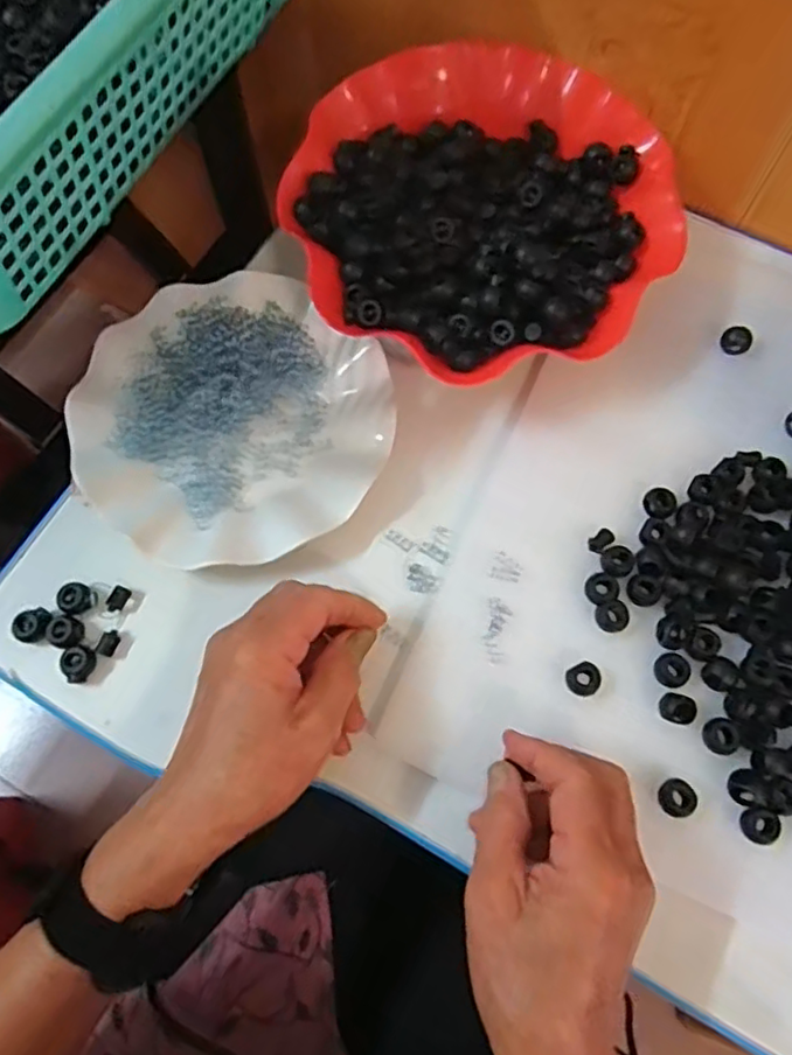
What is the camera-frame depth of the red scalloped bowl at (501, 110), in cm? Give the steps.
Opposite edges: (275, 212), (684, 212)
Actual size parallel to the image plane ≈ 25.0 cm
Apparent size = 684 - 275 = 409 px
Focal length ≈ 720 px
Depth = focal length * actual size / apparent size = 720 * 25.0 / 409 = 44.0 cm
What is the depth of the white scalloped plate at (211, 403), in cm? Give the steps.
Opposite edges: (65, 420), (395, 420)
Actual size parallel to the image plane ≈ 19.3 cm
Apparent size = 395 - 65 = 330 px
Depth = focal length * actual size / apparent size = 720 * 19.3 / 330 = 42.1 cm
